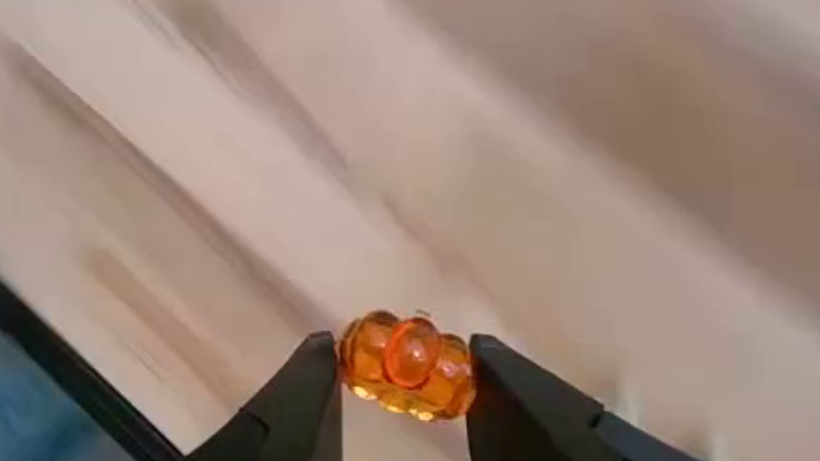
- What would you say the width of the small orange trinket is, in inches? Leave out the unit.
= 0.6
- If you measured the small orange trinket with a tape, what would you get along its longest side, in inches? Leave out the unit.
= 0.9
